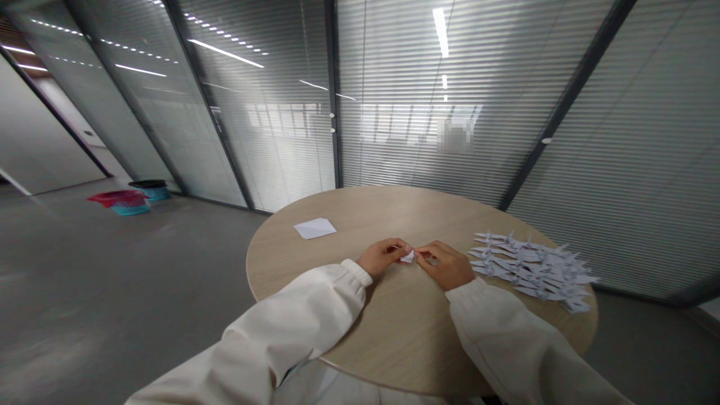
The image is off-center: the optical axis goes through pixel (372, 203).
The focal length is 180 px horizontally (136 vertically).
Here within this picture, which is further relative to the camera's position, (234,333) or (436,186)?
(436,186)

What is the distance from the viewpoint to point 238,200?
203.0cm

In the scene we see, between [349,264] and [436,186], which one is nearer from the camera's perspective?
[349,264]

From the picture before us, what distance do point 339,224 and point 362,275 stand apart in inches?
11.22

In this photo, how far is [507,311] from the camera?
237 millimetres

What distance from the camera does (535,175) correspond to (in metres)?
0.942

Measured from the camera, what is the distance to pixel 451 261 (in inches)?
11.16

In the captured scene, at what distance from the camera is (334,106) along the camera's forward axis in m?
1.067

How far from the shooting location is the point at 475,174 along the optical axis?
111.0 cm

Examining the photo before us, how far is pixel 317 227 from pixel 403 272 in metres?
0.281

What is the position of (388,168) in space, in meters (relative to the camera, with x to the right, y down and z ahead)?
(0.108, -0.312, 1.215)

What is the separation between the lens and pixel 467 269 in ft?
0.943

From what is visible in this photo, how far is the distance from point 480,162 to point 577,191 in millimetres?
520

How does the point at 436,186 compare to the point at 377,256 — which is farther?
the point at 436,186

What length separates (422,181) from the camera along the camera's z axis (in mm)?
1212

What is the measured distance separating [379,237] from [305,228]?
21.6cm

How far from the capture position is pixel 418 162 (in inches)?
44.92

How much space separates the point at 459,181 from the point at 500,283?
92.1 centimetres

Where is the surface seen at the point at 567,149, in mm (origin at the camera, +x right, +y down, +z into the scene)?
(919, -339, 847)

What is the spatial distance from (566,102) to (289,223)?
4.151ft

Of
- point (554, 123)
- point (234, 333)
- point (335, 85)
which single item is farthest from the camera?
point (335, 85)

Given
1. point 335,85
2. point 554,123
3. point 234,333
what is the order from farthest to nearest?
1. point 335,85
2. point 554,123
3. point 234,333

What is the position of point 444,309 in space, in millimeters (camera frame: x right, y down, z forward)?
(118, 233, 295)
